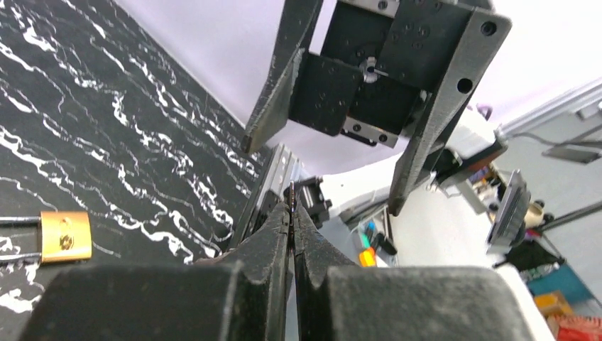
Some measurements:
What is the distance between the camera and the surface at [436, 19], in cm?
about 17.9 cm

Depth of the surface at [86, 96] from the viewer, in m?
about 0.458 m

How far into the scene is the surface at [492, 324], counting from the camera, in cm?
about 3.0 cm

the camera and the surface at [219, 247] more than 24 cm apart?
yep

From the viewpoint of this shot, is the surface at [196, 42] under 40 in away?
yep

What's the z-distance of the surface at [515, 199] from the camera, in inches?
about 26.2 in

